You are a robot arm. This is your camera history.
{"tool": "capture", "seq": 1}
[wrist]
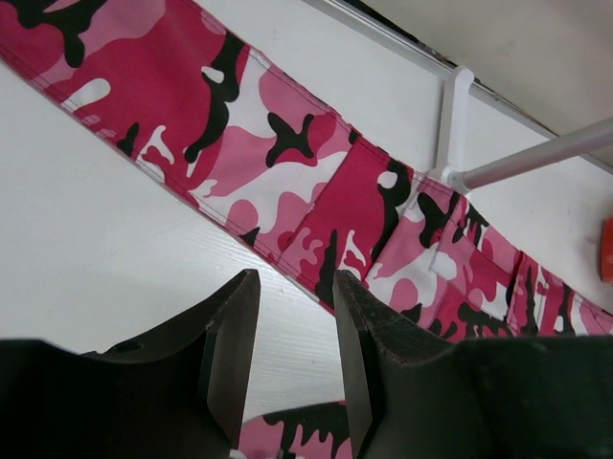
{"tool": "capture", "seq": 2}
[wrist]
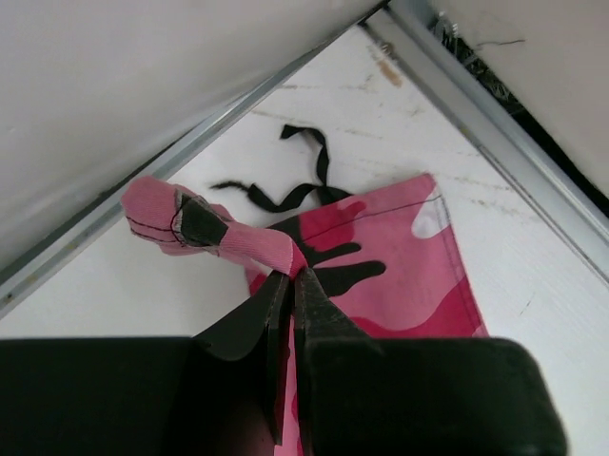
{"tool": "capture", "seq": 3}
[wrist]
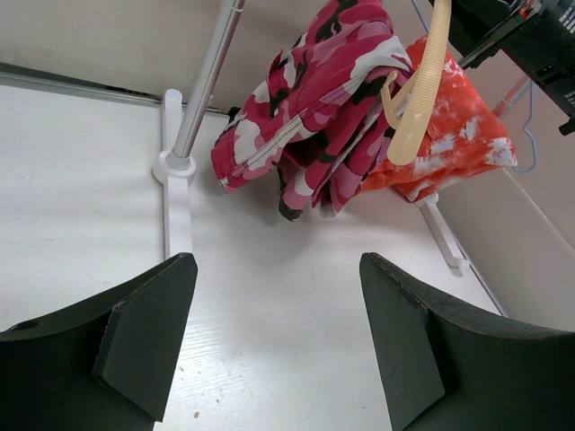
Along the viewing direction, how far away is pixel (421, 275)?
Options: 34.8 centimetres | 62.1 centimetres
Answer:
62.1 centimetres
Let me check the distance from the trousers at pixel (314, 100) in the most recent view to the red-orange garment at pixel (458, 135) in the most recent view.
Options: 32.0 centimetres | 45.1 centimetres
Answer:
32.0 centimetres
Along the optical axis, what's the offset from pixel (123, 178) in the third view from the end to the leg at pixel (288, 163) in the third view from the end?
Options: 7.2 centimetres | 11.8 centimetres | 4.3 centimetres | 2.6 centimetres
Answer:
7.2 centimetres
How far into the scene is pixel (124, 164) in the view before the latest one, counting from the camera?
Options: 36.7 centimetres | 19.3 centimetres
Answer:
36.7 centimetres
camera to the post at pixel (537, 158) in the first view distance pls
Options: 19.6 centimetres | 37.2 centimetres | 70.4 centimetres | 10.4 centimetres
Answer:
37.2 centimetres
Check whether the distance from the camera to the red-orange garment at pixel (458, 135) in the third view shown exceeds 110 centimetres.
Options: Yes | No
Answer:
No
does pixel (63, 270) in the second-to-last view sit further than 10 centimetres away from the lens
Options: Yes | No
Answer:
Yes
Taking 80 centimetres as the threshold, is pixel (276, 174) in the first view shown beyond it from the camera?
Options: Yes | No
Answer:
No
